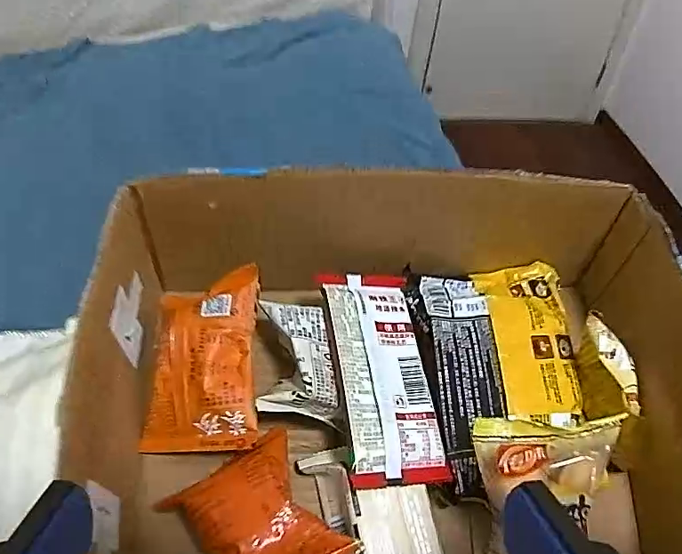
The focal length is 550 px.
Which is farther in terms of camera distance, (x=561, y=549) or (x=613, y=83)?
(x=613, y=83)

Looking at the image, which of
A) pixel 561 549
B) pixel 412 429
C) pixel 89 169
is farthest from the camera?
pixel 89 169

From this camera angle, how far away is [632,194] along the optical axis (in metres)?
0.304

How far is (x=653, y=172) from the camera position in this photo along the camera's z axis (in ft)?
5.612

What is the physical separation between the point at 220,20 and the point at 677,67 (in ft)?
4.679

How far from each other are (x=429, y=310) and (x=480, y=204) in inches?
2.75

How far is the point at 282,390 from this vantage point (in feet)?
0.925

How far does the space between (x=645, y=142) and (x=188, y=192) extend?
1.909 m

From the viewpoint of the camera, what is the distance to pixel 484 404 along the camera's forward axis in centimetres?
28.1

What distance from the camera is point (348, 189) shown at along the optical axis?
29.8 cm

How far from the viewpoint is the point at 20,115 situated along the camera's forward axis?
95.9 cm

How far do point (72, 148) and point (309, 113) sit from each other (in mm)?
451

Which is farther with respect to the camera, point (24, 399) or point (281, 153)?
point (281, 153)

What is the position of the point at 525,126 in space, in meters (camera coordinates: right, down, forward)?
(0.675, -0.554, 1.869)

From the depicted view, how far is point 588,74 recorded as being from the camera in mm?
1762

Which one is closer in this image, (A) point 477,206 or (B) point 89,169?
(A) point 477,206

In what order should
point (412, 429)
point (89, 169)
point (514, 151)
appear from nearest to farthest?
point (412, 429)
point (89, 169)
point (514, 151)

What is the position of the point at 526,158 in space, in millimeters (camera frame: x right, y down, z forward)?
(630, -405, 1749)

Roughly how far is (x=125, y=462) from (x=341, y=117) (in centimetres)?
86.6

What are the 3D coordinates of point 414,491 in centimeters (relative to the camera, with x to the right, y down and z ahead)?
(3.9, 10.7, 26.0)

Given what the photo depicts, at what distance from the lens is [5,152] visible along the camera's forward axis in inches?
34.95

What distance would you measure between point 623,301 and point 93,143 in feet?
2.986

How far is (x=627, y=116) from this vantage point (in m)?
1.775
